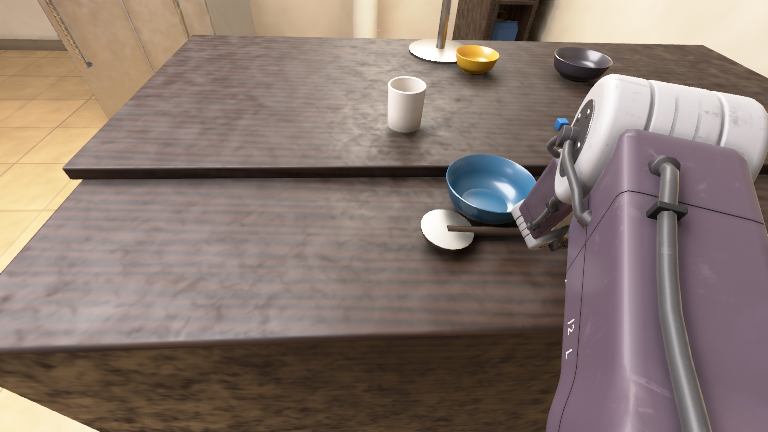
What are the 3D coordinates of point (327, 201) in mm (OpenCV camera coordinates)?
(-106, -27, 638)

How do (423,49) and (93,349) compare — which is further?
(423,49)

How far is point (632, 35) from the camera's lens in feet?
5.560

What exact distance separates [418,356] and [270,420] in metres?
0.401

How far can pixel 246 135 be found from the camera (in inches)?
28.68

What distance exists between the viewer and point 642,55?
115.9cm

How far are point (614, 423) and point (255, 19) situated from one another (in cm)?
377.9

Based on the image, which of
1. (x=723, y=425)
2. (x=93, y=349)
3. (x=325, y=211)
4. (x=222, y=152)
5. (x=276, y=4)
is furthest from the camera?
(x=276, y=4)

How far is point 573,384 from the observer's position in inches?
5.93

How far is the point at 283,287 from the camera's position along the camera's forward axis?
504 mm

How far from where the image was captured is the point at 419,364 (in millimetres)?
531

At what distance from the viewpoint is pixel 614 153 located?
19.0 cm

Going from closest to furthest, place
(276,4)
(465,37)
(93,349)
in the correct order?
(93,349), (465,37), (276,4)

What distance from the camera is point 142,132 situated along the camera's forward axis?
0.722m

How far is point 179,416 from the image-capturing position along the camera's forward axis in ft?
2.116

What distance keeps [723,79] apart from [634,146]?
1.301 m

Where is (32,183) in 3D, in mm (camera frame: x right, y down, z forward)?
(-1960, -181, 1900)

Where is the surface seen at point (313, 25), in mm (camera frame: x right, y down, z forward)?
(-663, -1790, 3202)

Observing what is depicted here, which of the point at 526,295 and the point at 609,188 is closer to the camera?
the point at 609,188

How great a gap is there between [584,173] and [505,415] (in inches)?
29.94

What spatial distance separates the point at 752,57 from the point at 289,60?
1569 mm

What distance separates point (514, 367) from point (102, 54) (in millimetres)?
2611

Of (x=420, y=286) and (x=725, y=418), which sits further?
(x=420, y=286)
